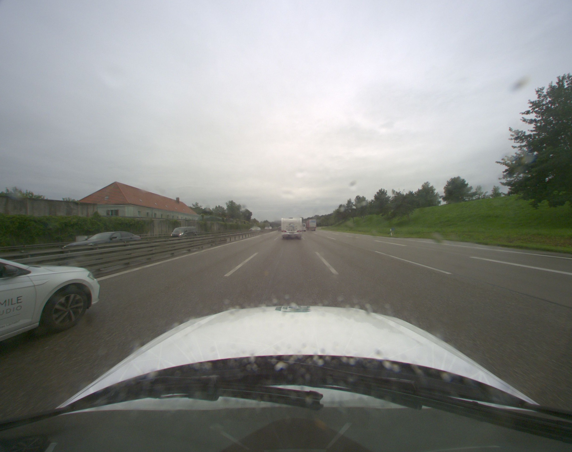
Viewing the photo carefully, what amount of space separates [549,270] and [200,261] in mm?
12560

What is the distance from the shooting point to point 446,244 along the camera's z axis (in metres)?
16.0

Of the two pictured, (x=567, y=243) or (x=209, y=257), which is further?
(x=567, y=243)

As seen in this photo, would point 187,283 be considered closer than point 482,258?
Yes

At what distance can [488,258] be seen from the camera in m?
9.58

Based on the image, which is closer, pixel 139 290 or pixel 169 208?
pixel 139 290

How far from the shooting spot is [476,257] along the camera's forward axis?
983cm

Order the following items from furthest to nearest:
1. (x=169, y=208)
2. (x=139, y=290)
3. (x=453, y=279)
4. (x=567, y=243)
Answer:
1. (x=169, y=208)
2. (x=567, y=243)
3. (x=453, y=279)
4. (x=139, y=290)

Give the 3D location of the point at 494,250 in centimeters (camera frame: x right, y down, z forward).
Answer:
(1163, 146, 1219)

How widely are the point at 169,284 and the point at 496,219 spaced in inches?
1411

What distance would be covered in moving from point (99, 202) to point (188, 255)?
43.7m

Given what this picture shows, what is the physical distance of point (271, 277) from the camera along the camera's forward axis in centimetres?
639

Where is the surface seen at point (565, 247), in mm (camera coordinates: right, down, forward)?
(15440, 1259, 12003)

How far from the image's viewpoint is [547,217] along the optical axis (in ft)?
71.5

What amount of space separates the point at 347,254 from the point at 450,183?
60.9 m

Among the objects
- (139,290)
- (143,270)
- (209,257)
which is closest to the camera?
(139,290)

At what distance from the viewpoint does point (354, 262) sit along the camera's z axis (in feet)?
29.2

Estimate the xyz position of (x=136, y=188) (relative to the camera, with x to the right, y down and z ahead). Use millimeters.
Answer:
(-37878, -8810, 52733)

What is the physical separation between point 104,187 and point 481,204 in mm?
70696

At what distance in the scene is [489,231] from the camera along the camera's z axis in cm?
1999

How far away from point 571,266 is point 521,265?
145 centimetres

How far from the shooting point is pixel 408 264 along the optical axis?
8.21 metres

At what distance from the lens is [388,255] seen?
10740 mm
